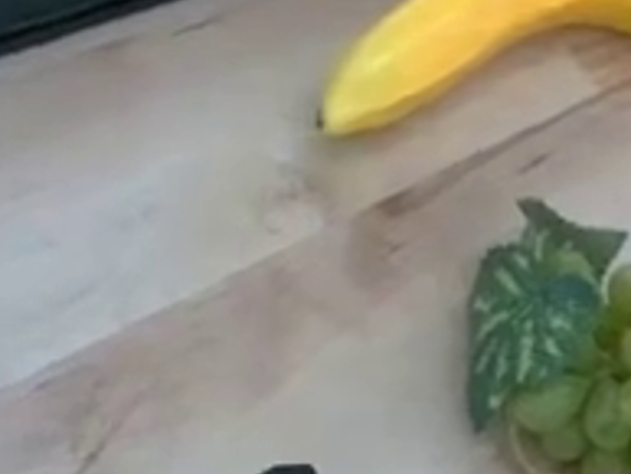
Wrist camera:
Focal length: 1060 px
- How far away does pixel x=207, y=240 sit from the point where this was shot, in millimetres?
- About 346 mm
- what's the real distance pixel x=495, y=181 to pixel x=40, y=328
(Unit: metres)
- About 0.157 m
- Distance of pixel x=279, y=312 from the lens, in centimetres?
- About 33.9 cm
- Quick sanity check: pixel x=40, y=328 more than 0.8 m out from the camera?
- No
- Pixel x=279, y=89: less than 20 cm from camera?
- No
